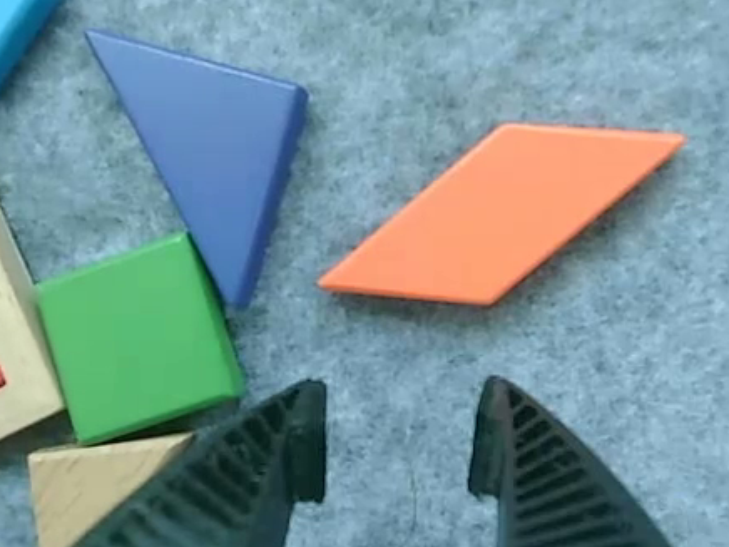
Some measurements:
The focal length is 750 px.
Q1. From this vantage point, how far off is the purple triangle @ 211,144? Give it in centimetres. Digits only.
A1. 15.8

Q2. So how far away from us is the tan triangle @ 94,487 in this picture? Give it in centimetres. Digits only.
A2. 16.0

Q3. What's the depth to the green square @ 137,337? Give it in centimetres. Digits only.
A3. 15.9

